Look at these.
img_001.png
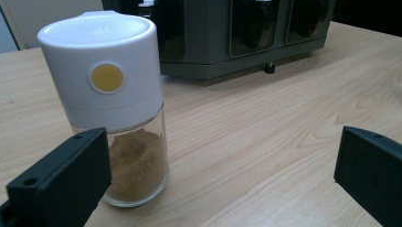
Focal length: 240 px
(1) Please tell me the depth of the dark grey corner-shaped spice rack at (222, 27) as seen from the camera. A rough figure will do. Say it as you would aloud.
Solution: Thirty-two centimetres.
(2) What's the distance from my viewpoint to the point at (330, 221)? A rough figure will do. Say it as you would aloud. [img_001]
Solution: Seventeen centimetres.
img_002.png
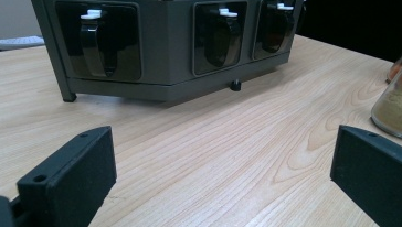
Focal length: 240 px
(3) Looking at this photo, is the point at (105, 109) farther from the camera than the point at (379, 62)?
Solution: No.
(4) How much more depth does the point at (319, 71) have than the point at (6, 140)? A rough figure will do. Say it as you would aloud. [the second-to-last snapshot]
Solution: Sixteen centimetres.
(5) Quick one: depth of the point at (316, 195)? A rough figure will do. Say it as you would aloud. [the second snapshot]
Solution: Twenty-one centimetres.
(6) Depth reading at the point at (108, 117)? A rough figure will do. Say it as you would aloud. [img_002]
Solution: Twenty-eight centimetres.
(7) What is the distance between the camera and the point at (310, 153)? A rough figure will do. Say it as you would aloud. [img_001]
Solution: Twenty-three centimetres.
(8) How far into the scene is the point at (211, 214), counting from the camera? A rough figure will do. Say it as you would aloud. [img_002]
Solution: Eighteen centimetres.
